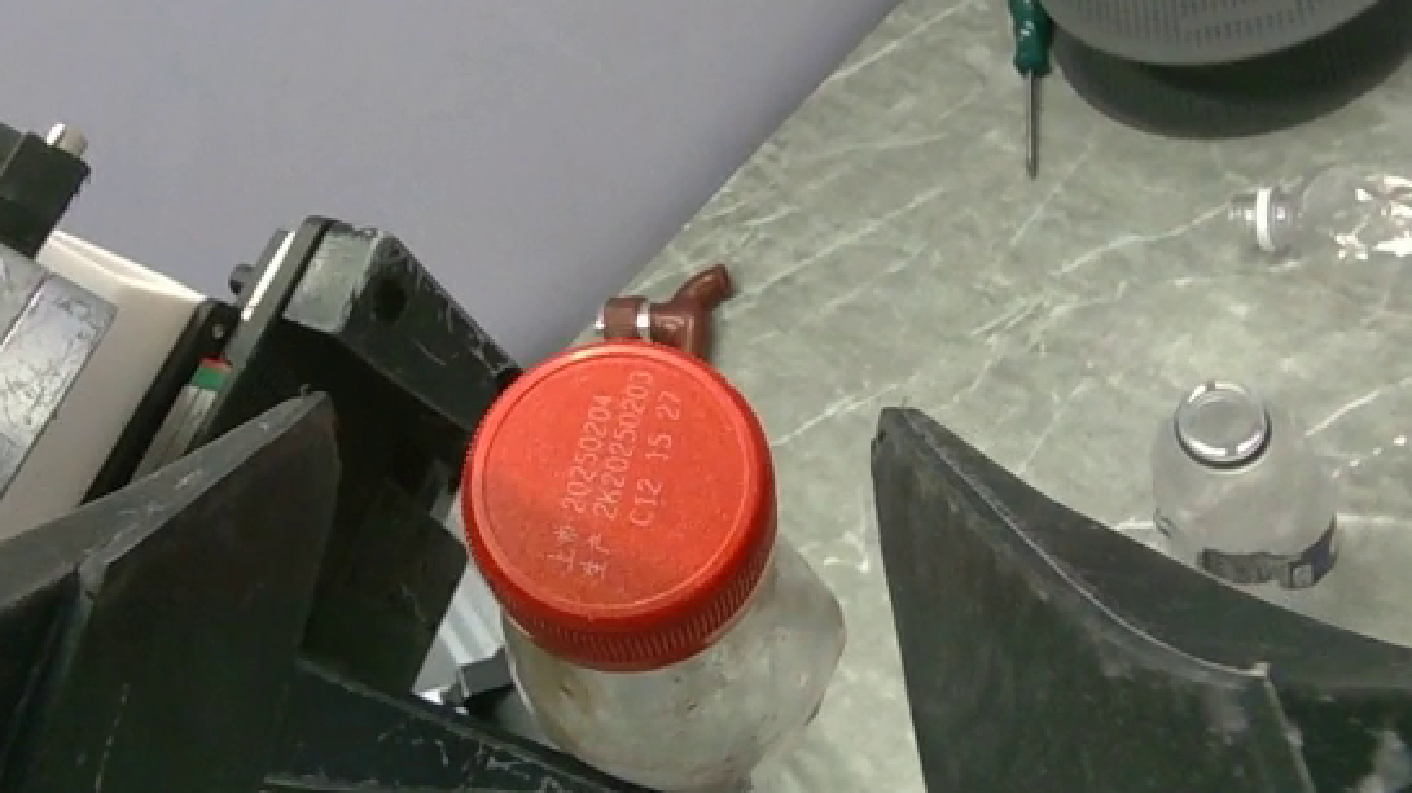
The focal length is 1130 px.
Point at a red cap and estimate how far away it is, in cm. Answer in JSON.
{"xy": [617, 478], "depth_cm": 14.0}
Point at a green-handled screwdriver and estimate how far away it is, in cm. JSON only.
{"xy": [1029, 19], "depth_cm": 67.8}
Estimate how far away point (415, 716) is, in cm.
19.1
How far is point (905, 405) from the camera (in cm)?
61.4
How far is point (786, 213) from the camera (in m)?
0.722
